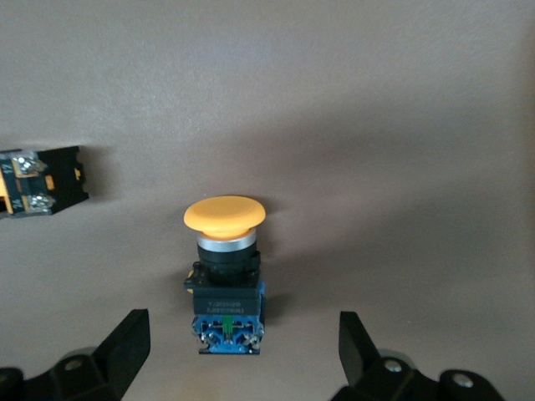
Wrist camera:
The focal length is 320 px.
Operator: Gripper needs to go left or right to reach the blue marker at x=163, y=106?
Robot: Not in view
